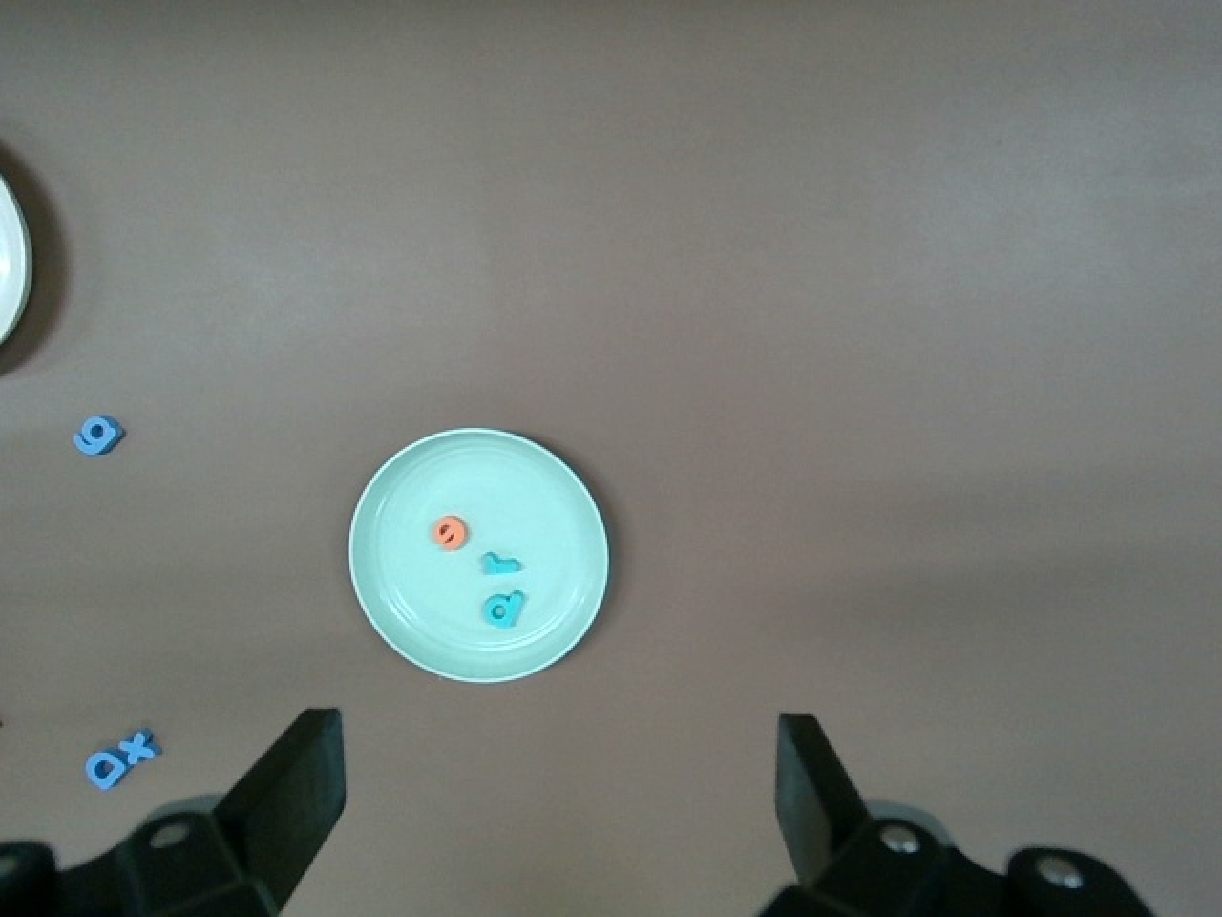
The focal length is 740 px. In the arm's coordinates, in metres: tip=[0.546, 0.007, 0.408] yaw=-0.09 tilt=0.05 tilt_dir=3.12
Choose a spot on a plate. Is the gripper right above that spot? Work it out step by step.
Plate: at (485, 597)
Spot straight below the gripper: (621, 475)
Offset right in the image ≈ -0.109 m
Offset up in the image ≈ -0.095 m
Image right, in the arm's axes = (cos(yaw), sin(yaw)) = (cos(-0.09), sin(-0.09)) = (0.996, -0.090)
Image up, in the arm's axes = (-sin(yaw), cos(yaw)) = (0.090, 0.996)
Move = offset right * image right + offset up * image up = -0.109 * (0.996, -0.090) + (-0.095) * (0.090, 0.996) = (-0.117, -0.085) m
Goal = tip + move = (0.546, 0.007) + (-0.117, -0.085) = (0.429, -0.078) m
Length of the move = sqrt((-0.117)^2 + (-0.085)^2) = 0.145 m
Lined up (within 0.02 m)? 0.145 >= 0.02, so no
